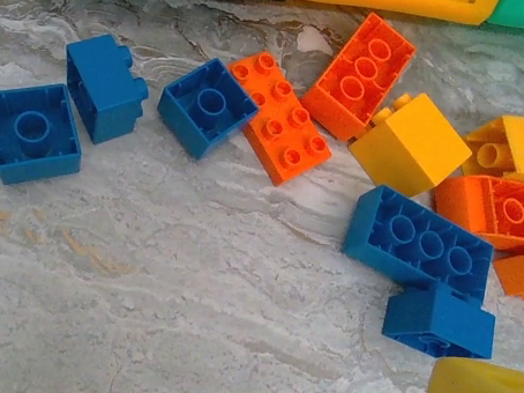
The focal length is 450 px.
Printing this photo line by line beginning at the top, would the blue lego at x=206, y=105 start printing later than the small blue brick at x=428, y=319?
=> no
After rotating the image 180 degrees, would the small blue brick at x=428, y=319 be shown lower than the blue lego at x=206, y=105?
=> no
As a shutter curtain closes across the frame starting from the left, which is hidden last, the blue lego at x=206, y=105 or the small blue brick at x=428, y=319?
=> the small blue brick
If a scanner bar swept this photo starting at its right side, which would it pass over sooner, the blue lego at x=206, y=105 or the small blue brick at x=428, y=319?
=> the small blue brick
